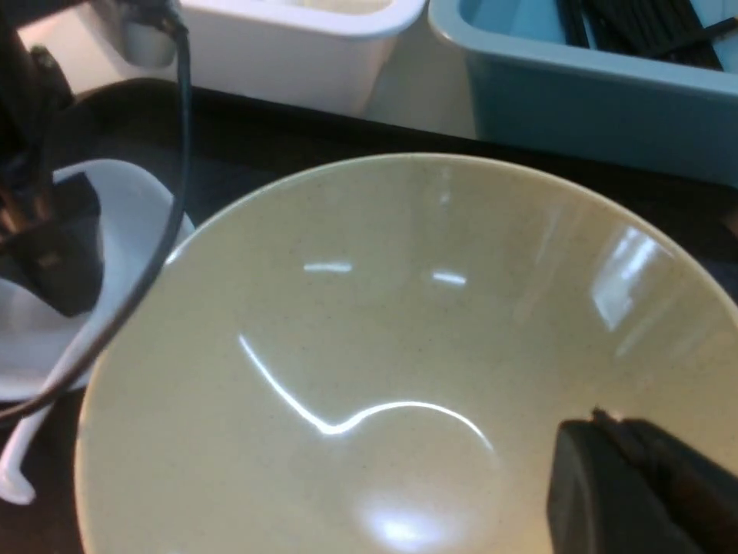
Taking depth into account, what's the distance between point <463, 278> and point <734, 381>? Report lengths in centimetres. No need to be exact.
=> Approximately 11 cm.
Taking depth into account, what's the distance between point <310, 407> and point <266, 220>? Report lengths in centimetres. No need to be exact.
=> Approximately 8 cm.
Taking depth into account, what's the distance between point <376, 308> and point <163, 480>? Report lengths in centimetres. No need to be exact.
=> Approximately 12 cm.
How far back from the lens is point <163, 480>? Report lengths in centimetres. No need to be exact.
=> Roughly 24 cm.
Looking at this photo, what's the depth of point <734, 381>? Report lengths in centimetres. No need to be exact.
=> The camera is 23 cm from point <734, 381>.
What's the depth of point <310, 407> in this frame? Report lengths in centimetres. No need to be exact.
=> I'd estimate 30 cm.
